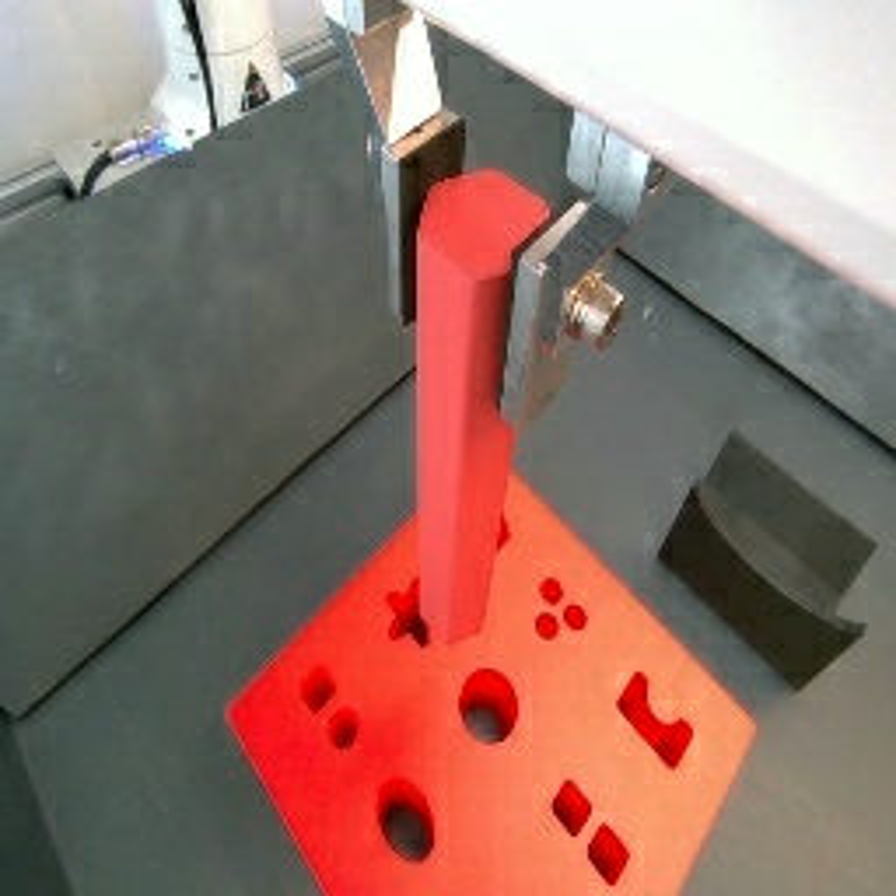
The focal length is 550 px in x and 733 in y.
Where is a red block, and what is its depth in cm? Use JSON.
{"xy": [470, 232], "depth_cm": 13.3}
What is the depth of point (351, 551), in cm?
43.8
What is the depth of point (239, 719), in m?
0.33
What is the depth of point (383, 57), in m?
0.12
